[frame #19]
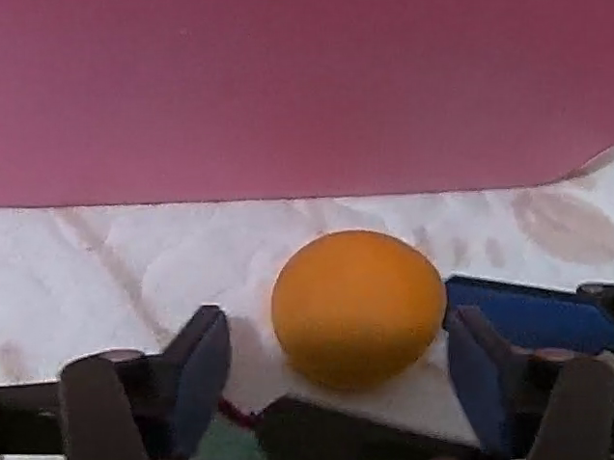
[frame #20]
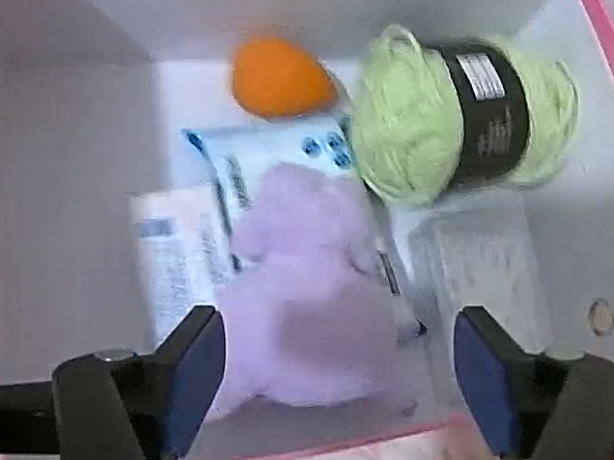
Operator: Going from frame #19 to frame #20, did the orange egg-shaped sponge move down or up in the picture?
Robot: up
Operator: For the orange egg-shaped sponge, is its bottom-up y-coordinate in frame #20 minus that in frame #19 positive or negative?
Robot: positive
